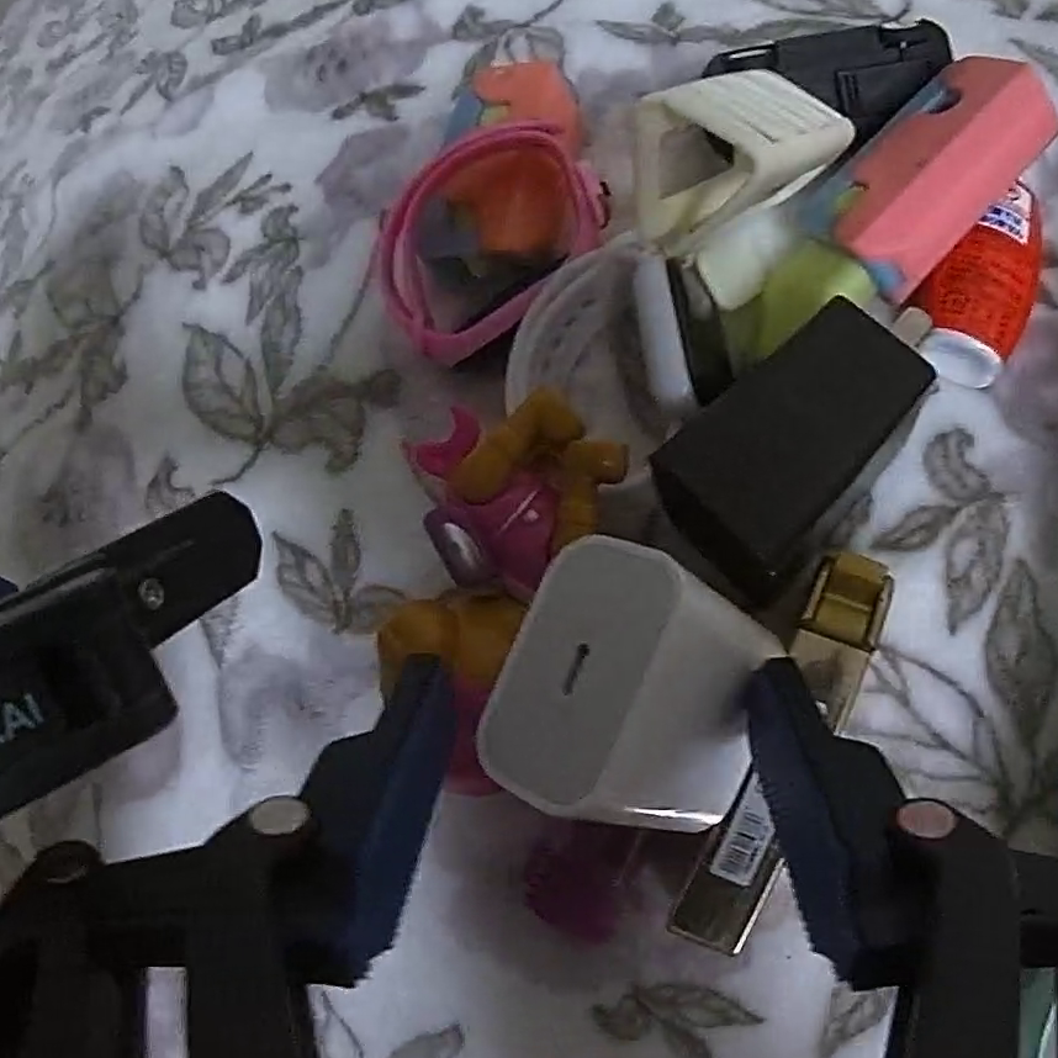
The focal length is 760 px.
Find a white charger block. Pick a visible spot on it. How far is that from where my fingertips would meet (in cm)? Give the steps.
Where the fingertips would meet: pixel (599, 683), depth ≈ 12.9 cm
White charger block: pixel (617, 704), depth ≈ 10.6 cm
Forward = object depth - fingertip depth = 10.6 - 12.9 = -2.3 cm
Right of the fingertips ≈ 0.2 cm
Down from the fingertips ≈ -0.3 cm
Straight-line distance = sqrt(forward^2 + right^2 + down^2) = sqrt((-2.3)^2 + 0.2^2 + (-0.3)^2) = 2.3 cm
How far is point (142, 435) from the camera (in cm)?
21.7
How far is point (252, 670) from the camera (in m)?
0.182
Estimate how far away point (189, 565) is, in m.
0.118
